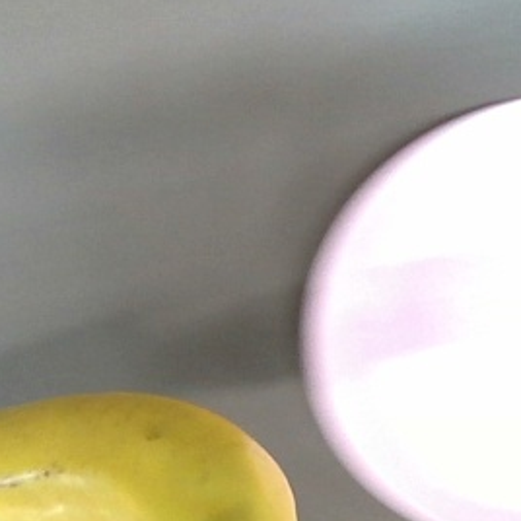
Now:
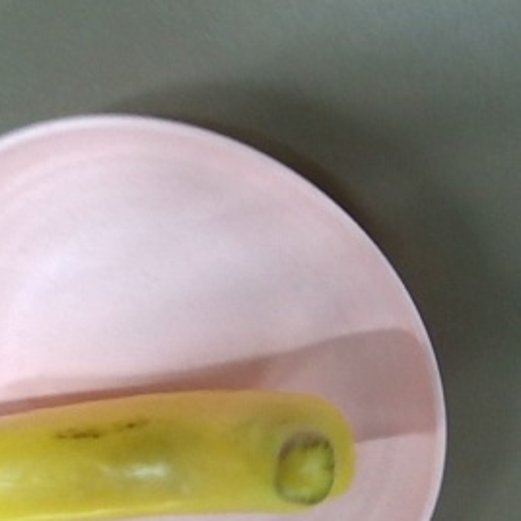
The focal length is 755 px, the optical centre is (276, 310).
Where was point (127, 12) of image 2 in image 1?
out of view
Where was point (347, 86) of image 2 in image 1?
out of view
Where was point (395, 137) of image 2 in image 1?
out of view
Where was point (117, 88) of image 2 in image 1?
out of view
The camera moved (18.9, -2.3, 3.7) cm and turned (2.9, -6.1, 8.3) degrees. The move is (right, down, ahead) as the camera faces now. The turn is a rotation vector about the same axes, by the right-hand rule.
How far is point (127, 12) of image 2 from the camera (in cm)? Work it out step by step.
Same point in image 1: out of view, so can't triangulate
Depth ≈ 23.1 cm
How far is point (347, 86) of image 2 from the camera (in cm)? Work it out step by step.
Same point in image 1: out of view, so can't triangulate
Depth ≈ 22.6 cm
